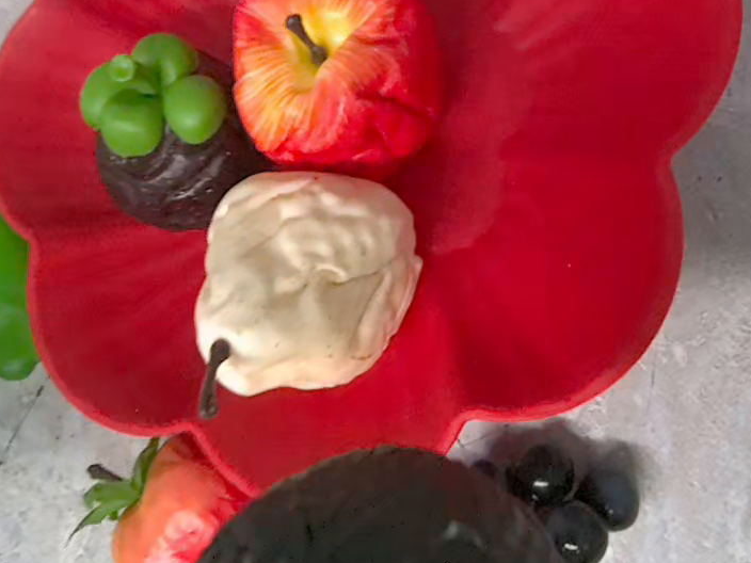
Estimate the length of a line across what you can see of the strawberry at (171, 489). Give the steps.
Actual size ≈ 4.3 cm
Edge pixels: (112, 549), (204, 458)
Size in pixels = sqrt((204 - 112)^2 + (549 - 458)^2) = 129 px
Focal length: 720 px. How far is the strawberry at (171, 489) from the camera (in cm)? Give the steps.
Distance from the camera = focal length * actual size / size in pixels = 720 * 4.3 / 129 = 24.0 cm
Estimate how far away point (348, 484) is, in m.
0.08
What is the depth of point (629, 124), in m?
0.22
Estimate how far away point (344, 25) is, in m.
0.21
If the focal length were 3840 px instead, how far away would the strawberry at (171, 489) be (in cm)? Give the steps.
Distance from the camera = focal length * actual size / size in pixels = 3840 * 4.3 / 129 = 128.0 cm
